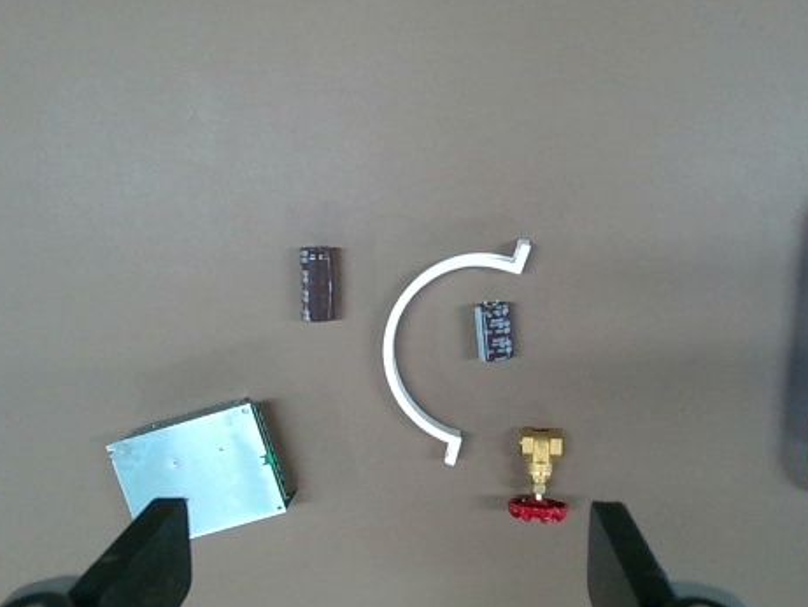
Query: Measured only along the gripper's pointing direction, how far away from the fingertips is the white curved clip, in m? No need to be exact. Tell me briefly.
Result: Approx. 0.40 m.
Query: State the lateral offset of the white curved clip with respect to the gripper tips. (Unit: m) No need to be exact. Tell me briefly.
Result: Roughly 0.08 m right for the white curved clip.
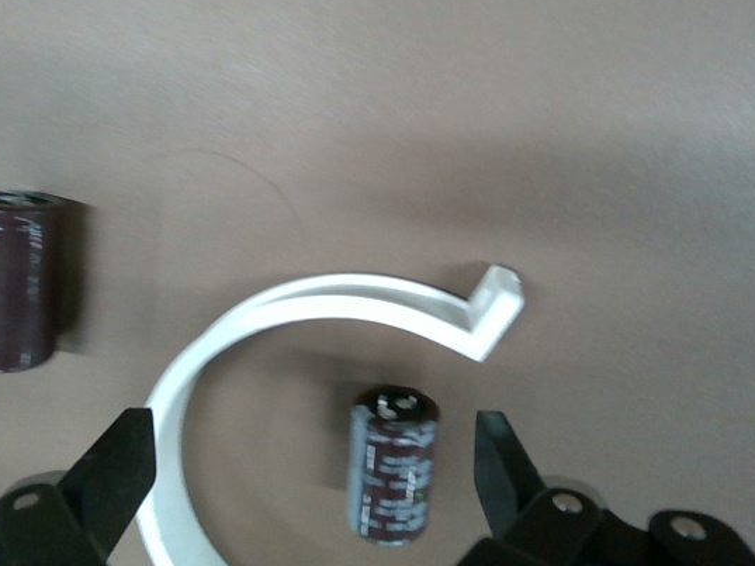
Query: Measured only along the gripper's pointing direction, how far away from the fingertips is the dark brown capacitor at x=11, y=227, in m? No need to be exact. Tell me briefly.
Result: Approx. 0.03 m.
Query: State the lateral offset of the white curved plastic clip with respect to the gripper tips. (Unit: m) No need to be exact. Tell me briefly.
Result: Roughly 0.05 m right for the white curved plastic clip.
